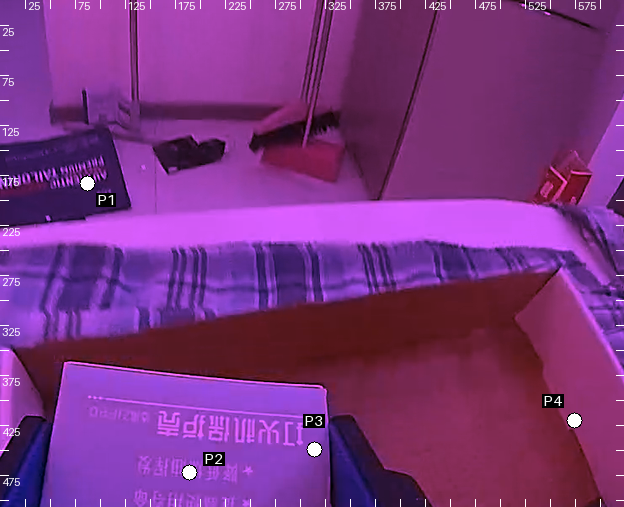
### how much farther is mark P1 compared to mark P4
110.3cm

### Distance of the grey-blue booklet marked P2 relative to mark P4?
19.9cm

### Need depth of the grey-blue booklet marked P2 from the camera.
9.9cm

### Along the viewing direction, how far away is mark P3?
11.1cm

